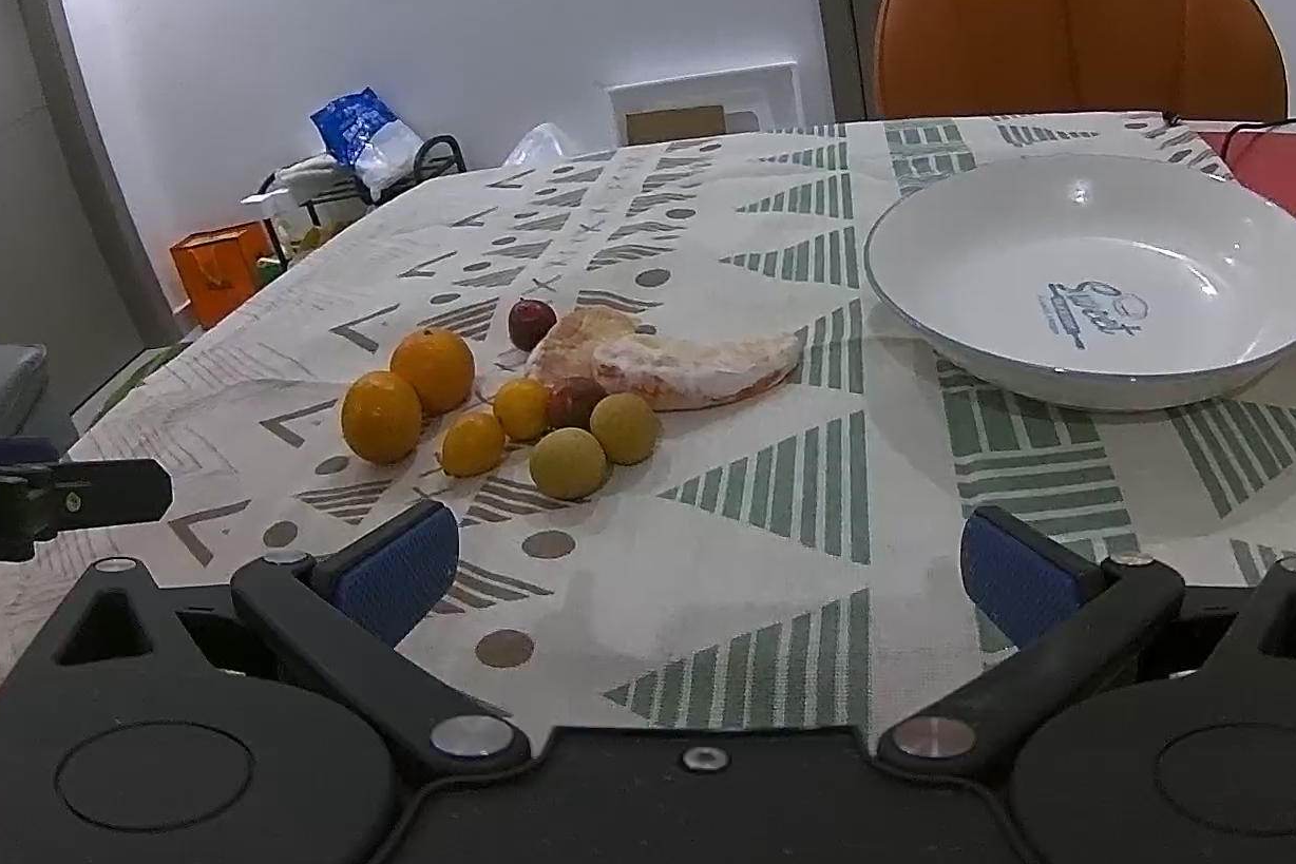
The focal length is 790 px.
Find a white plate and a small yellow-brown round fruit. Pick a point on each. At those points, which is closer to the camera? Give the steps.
White plate: pixel (1079, 279), depth ≈ 34.4 cm
Small yellow-brown round fruit: pixel (627, 426), depth ≈ 29.3 cm
Compare the depths: 29.3 < 34.4
Closer: small yellow-brown round fruit
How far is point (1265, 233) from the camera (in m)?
0.296
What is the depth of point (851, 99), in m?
1.789
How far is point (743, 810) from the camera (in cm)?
4.9
